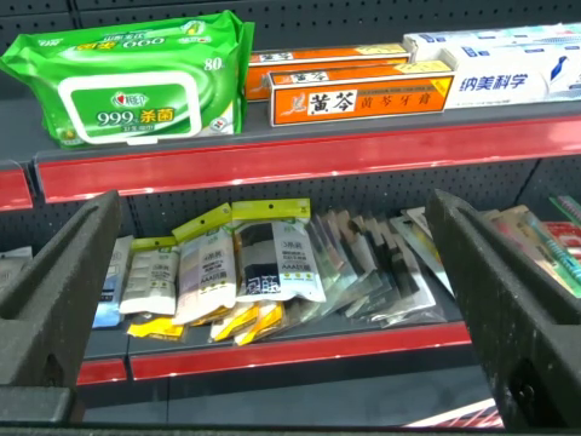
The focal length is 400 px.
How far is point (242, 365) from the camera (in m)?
0.692
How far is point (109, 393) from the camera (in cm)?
96.3
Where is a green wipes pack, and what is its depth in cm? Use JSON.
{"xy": [136, 84], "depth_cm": 33.5}
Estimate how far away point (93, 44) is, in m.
0.347
